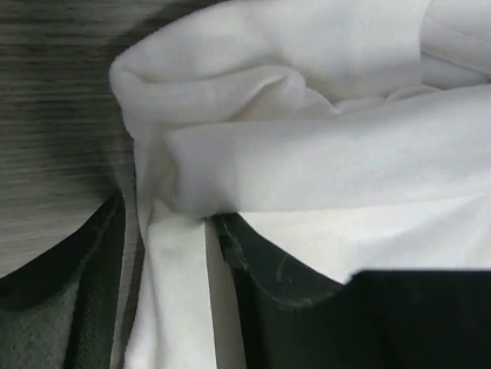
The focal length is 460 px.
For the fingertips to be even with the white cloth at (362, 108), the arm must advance 1.5 cm.
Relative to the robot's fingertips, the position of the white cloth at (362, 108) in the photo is higher.
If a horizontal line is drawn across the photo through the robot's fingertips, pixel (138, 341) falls below it.
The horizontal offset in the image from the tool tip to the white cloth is 6.0 cm right.
